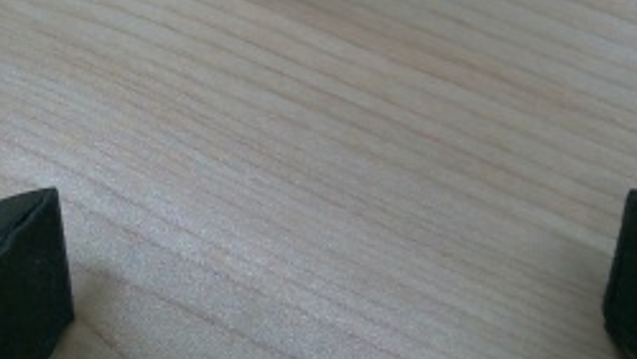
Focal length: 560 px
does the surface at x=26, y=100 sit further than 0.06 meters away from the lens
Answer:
yes
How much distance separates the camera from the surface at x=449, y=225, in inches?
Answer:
around 4.1 inches
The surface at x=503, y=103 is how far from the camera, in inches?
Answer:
around 4.6 inches
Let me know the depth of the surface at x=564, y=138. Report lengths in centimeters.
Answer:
around 11.4 centimeters
